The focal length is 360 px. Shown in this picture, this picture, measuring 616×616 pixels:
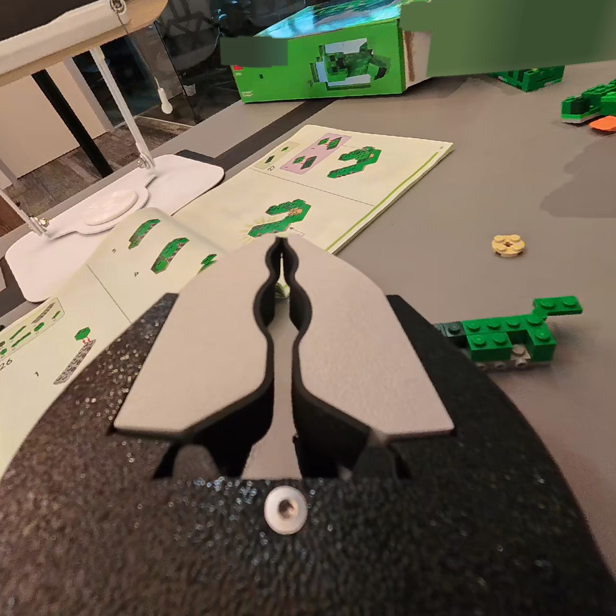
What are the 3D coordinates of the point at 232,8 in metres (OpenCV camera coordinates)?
(-0.673, -2.692, 2.805)

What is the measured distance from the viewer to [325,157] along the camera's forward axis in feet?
1.101

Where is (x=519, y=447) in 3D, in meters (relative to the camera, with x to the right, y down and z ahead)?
(0.036, 0.023, 0.068)

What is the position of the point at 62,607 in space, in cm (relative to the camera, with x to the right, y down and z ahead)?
(-2.9, 3.4, 4.4)

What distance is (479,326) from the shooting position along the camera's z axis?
0.552 feet

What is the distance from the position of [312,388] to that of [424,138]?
31.6cm

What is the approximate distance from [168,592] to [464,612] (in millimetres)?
35

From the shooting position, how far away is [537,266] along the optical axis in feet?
0.662

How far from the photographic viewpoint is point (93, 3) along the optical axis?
248mm

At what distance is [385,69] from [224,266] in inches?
15.27

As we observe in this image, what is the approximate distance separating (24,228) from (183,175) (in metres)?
0.214

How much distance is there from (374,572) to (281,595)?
0.038ft

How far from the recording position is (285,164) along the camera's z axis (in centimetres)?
34.8

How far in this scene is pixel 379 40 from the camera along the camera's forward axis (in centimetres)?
35.4

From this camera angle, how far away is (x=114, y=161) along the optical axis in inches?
97.63

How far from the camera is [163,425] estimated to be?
0.066m

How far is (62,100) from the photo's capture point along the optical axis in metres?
1.102
